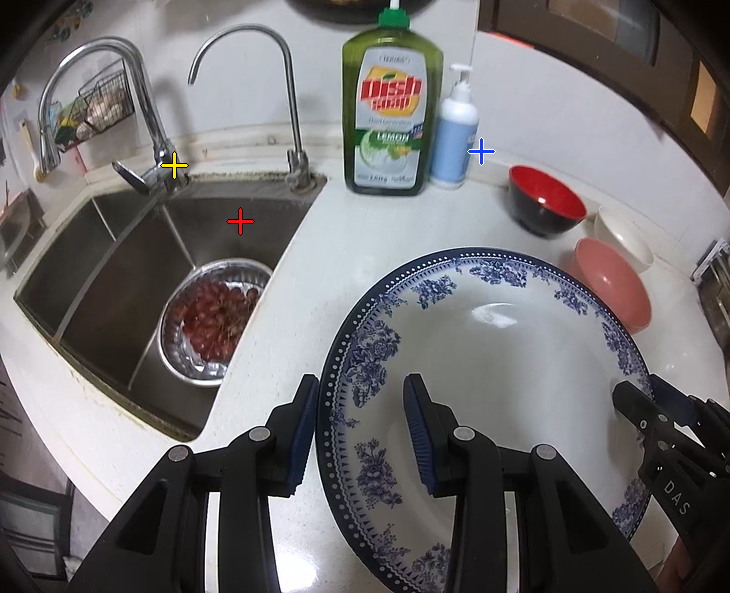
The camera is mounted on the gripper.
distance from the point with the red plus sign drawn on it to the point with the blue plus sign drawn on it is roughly 41.3 cm
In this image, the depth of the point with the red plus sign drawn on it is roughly 42.7 cm.
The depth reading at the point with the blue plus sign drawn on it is 36.3 cm.
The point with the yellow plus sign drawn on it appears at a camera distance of 37.8 cm.
